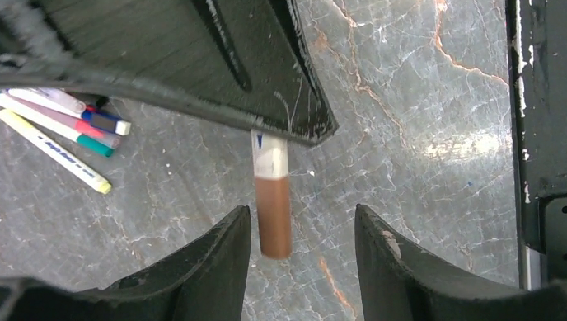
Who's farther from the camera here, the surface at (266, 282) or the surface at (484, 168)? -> surface at (266, 282)
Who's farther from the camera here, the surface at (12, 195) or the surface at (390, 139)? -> surface at (12, 195)
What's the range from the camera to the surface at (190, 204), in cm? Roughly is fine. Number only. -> 34
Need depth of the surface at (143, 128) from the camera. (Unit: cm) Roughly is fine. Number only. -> 33
